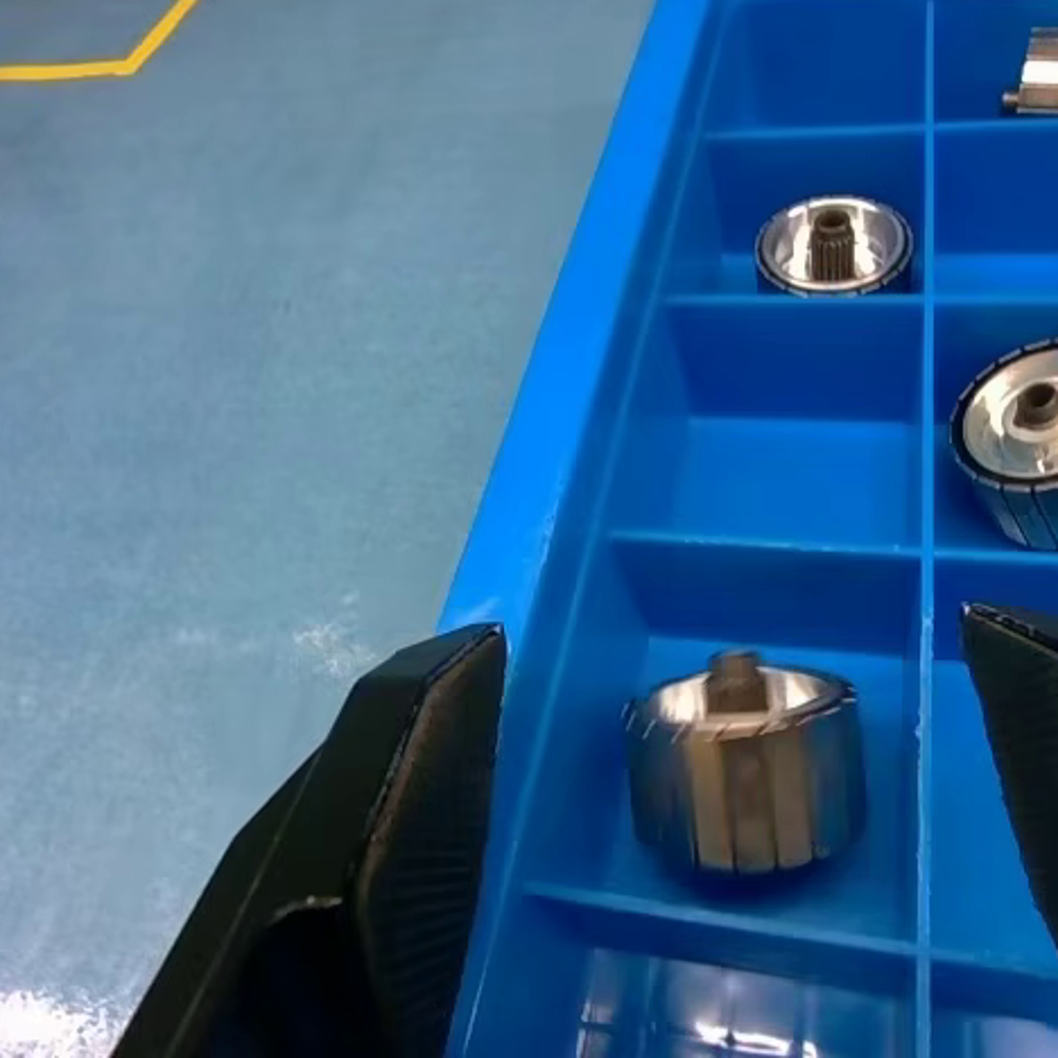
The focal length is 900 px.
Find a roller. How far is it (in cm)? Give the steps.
Position in the image: (744, 765)
Endpoints: (629, 764), (862, 764)
Apparent size = 862 − 629 = 233 px
True size ≈ 3.7 cm
Distance from the camera = focal length × true size / apparent size = 900 × 3.7 / 233 = 14.3 cm
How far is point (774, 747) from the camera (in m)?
0.134
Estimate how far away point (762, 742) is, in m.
0.133
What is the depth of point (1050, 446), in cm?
16.4
